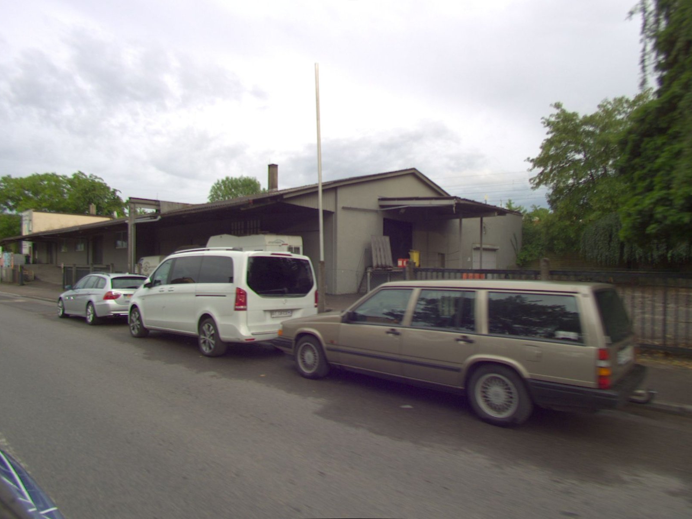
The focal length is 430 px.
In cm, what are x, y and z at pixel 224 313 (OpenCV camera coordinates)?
(-203, 89, 730)

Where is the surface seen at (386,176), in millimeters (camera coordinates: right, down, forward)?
(2129, -4216, 22544)

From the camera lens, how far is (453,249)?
92.8 ft

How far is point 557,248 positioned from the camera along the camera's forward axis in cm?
3866

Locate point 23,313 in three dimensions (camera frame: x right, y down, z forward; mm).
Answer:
(-11170, 1832, 15246)

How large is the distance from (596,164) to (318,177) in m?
33.3

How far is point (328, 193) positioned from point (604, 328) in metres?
17.0

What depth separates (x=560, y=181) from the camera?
32836 mm

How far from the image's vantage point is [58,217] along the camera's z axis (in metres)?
55.7

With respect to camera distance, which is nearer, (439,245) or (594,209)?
(439,245)

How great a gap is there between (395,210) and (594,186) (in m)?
18.8

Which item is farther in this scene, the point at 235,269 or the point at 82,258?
the point at 82,258

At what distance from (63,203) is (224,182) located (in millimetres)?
27805

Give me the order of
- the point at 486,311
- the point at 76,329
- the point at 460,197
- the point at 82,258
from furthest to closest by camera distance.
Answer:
the point at 82,258 → the point at 460,197 → the point at 76,329 → the point at 486,311

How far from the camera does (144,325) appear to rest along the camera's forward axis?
954 cm

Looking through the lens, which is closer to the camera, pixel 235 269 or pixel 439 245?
pixel 235 269

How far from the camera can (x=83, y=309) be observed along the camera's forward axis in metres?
12.4

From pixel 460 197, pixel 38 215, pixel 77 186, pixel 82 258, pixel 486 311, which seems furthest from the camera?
pixel 77 186

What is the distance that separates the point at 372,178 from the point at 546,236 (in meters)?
20.2

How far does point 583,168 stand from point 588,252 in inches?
258

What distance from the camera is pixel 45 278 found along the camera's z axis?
40.1 m

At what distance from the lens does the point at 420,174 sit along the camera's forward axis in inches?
977

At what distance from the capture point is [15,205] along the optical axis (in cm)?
6737
